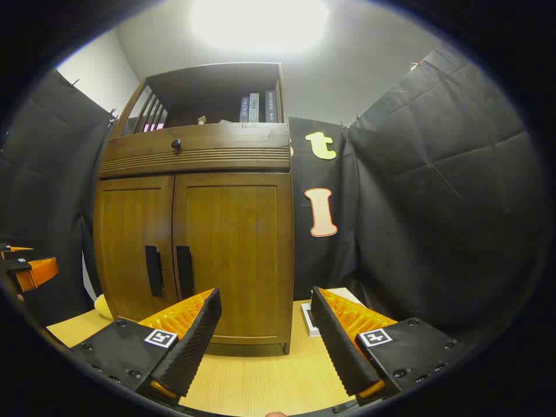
the dark upright handle @ (183, 271) z-depth = 34.8 cm.
depth reading for the spot at pixel (209, 281) = 37.7 cm.
spatial distance the spot at pixel (187, 144) to the dark upright handle @ (183, 271) = 35.2 cm.
spatial distance the spot at pixel (334, 280) to the spot at pixel (412, 146) = 97.1 cm.
how much farther the spot at pixel (265, 73) is than the spot at pixel (130, 151) = 17.6 cm.
